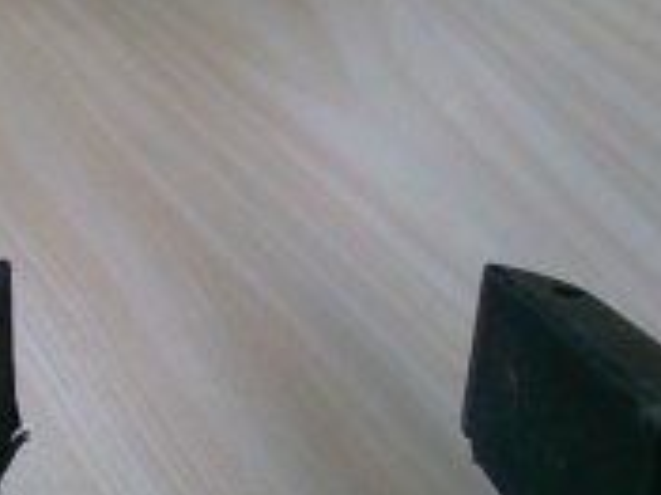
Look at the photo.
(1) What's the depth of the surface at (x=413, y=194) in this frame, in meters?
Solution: 0.199 m.
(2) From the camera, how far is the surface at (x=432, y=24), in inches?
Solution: 8.4 in.
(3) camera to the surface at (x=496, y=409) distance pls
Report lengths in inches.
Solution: 4.0 in.
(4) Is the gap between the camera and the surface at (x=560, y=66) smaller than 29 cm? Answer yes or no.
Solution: Yes.
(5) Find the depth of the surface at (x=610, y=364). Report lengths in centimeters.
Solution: 8.2 cm.
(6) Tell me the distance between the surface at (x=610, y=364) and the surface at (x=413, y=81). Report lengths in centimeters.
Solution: 13.7 cm.
